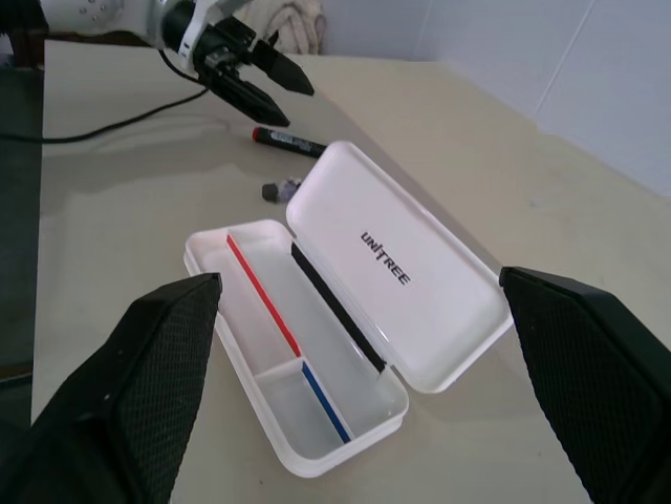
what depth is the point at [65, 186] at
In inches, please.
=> 14.3 inches
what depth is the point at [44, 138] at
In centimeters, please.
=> 40.5 centimeters
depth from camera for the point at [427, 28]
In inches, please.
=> 36.5 inches
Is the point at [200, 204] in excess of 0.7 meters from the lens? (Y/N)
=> N
